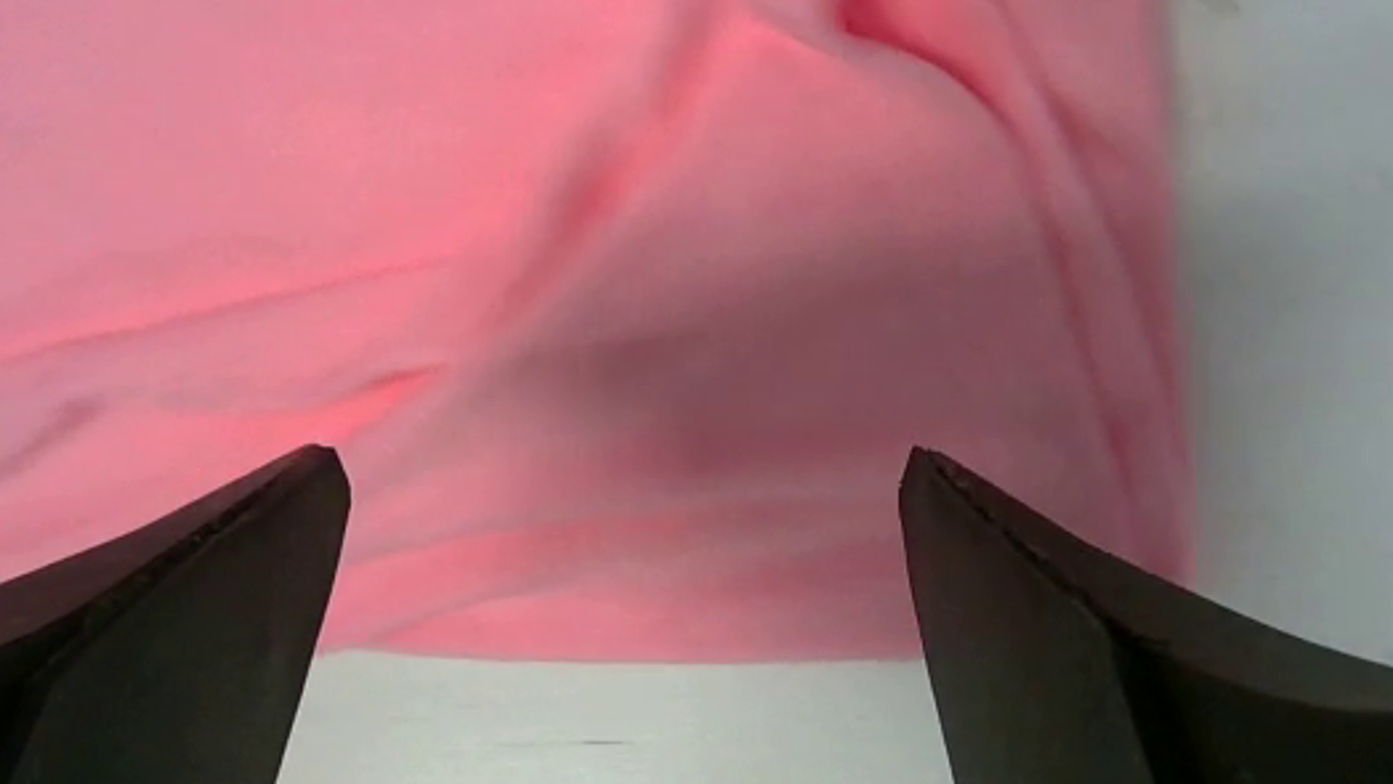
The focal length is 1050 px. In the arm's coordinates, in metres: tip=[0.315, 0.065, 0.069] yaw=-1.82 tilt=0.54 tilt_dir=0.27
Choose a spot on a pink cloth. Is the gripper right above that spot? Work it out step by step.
Pink cloth: pixel (607, 115)
Where the gripper would land: (723, 319)
Gap right in the image: about -0.023 m
Gap up in the image: about 0.038 m
Image right, in the arm's axes = (cos(yaw), sin(yaw)) = (cos(-1.82), sin(-1.82)) = (-0.247, -0.969)
Image up, in the arm's axes = (-sin(yaw), cos(yaw)) = (0.969, -0.247)
Move = gap right * image right + gap up * image up = -0.023 * (-0.247, -0.969) + 0.038 * (0.969, -0.247) = (0.043, 0.013) m
Goal = tip + move = (0.315, 0.065) + (0.043, 0.013) = (0.358, 0.078) m
Length of the move = sqrt(0.043^2 + 0.013^2) = 0.045 m
Lined up (within 0.02 m)? 0.045 >= 0.02, so no
